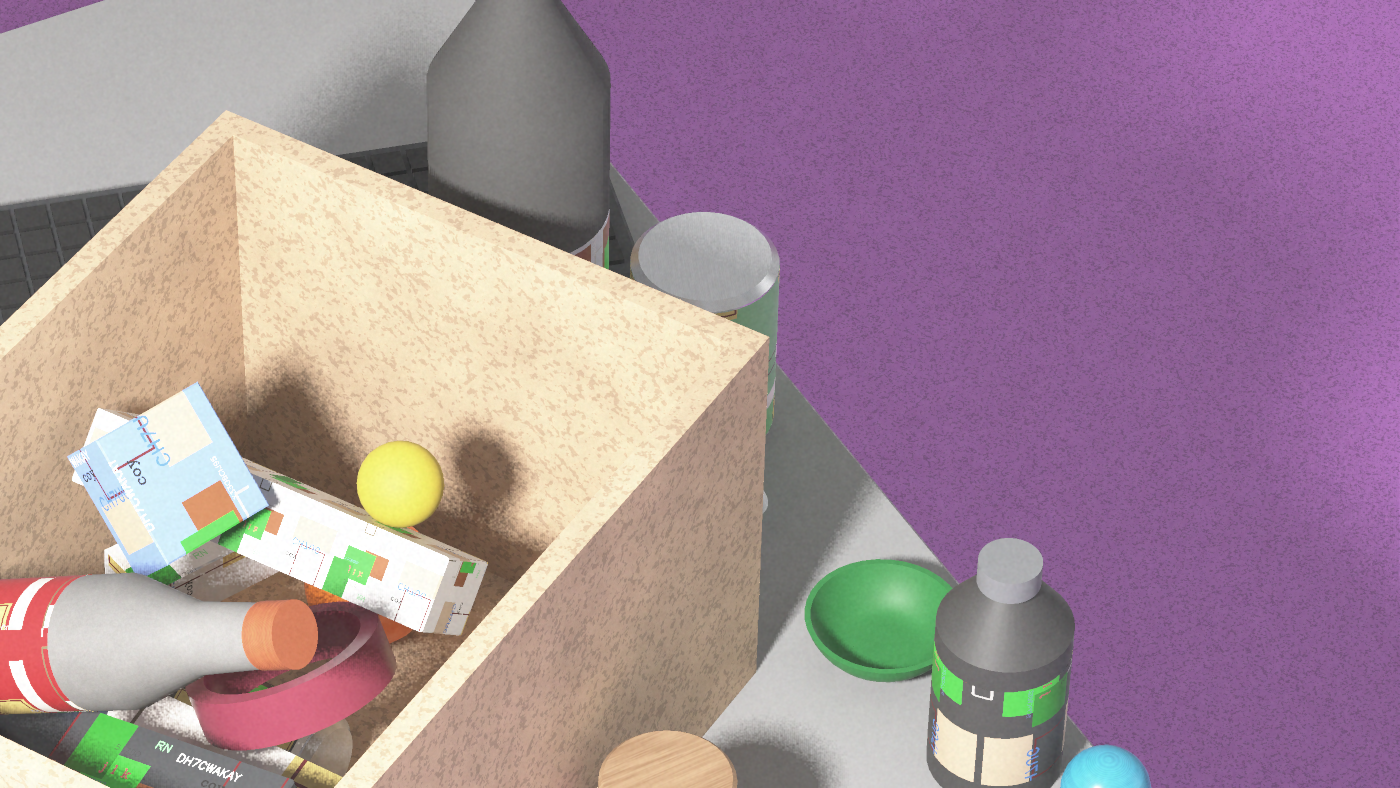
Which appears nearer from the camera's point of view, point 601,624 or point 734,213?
point 601,624

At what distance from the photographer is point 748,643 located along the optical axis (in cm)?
260.3

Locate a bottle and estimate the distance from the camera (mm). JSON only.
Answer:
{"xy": [133, 641], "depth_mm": 2338}

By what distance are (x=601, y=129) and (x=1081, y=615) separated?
1.042 metres

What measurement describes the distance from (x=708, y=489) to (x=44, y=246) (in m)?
0.495

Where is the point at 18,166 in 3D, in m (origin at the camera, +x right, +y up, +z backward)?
(-0.362, 0.121, -2.889)

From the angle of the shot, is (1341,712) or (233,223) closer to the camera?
(233,223)

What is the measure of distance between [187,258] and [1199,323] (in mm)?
1315

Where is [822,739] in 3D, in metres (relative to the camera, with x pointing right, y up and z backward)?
(0.059, -0.165, -2.596)

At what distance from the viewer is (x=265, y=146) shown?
8.423 feet

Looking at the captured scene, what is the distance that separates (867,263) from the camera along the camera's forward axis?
3.794 meters

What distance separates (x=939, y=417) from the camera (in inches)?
144.92

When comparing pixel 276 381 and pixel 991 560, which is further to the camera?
pixel 276 381

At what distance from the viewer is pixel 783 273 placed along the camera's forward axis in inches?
148.99

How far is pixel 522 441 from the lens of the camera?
259.5 cm

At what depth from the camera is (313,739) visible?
2.515 meters

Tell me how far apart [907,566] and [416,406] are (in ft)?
0.826

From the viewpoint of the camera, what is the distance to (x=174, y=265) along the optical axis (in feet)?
8.432
